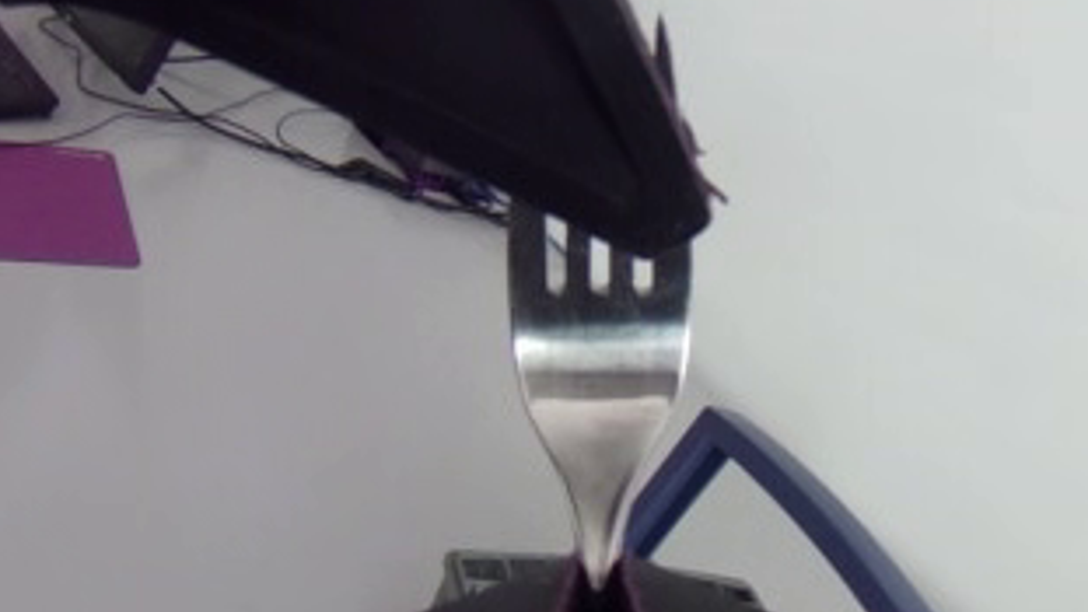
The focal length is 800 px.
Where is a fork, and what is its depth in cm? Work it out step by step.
Pixel: (596, 299)
Edge pixels: (526, 396), (673, 396)
Apparent size = 673 - 526 = 147 px
Actual size ~ 2.1 cm
Distance from the camera = focal length * actual size / apparent size = 800 * 2.1 / 147 = 11.4 cm
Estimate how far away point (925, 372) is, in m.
0.710
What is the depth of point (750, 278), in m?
0.852
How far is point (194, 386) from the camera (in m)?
0.479
